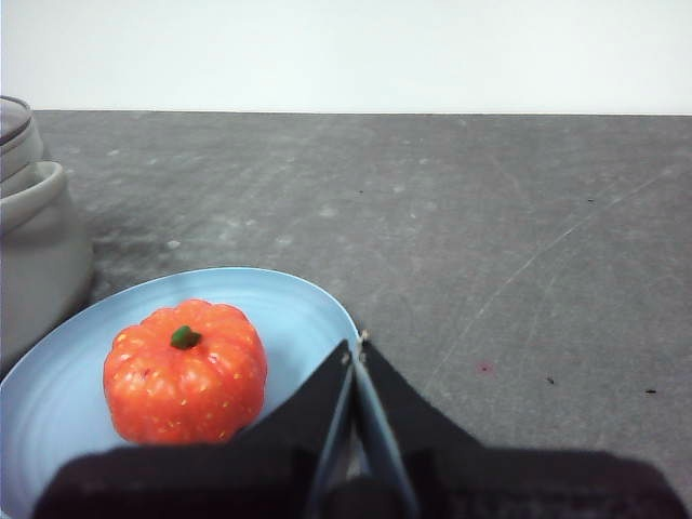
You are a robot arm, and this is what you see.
Estimate how far from the lens the blue plate at column 304, row 314 is.

33.3 centimeters

From where this photo was taken, how far away is the orange-red pumpkin at column 185, row 373?

22.8 centimeters

The blue plate at column 304, row 314 and the steamer at column 32, row 249: distance?

16.6 centimeters

From where this photo was taken, how far away is the steamer at column 32, row 249?

28.6 centimeters

For the surface at column 591, row 355 and the surface at column 243, row 271, which is farther from the camera?

the surface at column 243, row 271

